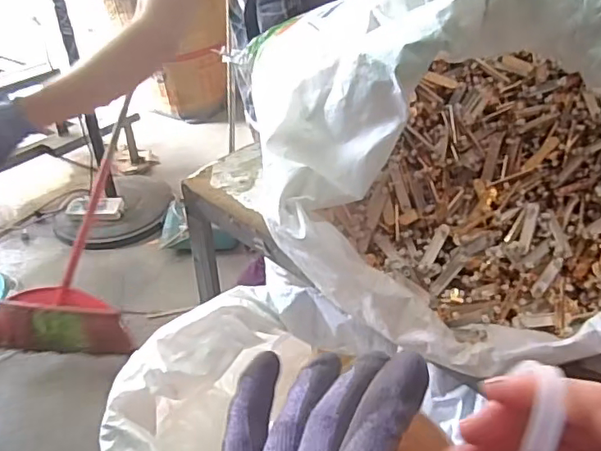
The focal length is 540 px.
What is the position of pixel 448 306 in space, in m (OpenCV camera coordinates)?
(0.135, 0.073, 0.500)

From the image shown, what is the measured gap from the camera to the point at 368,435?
20.5 centimetres

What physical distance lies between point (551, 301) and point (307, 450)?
0.356m

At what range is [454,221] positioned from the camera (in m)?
0.543

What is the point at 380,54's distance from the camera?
1.491 feet

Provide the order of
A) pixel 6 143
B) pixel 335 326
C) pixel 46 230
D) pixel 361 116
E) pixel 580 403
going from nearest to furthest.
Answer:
pixel 580 403 → pixel 361 116 → pixel 335 326 → pixel 6 143 → pixel 46 230

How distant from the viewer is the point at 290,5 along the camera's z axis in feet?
3.964

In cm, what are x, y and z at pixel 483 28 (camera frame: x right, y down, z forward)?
(16.3, -17.6, 48.0)

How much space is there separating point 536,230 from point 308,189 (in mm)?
247

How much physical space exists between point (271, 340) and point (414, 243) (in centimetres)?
25.0

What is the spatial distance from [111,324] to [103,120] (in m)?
0.898

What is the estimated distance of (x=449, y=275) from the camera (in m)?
0.512

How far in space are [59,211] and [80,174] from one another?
1.055 ft

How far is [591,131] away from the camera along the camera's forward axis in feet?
1.923

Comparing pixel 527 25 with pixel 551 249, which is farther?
pixel 551 249

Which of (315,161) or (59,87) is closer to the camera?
(315,161)

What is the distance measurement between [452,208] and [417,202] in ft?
0.120

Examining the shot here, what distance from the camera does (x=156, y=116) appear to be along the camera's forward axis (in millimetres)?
2587

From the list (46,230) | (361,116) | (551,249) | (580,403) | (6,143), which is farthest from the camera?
(46,230)

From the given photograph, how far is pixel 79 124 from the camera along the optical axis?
194.9cm

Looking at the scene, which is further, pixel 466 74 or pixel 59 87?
pixel 59 87

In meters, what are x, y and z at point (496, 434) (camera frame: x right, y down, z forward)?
(0.078, 0.082, 0.219)

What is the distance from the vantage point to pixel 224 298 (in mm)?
624
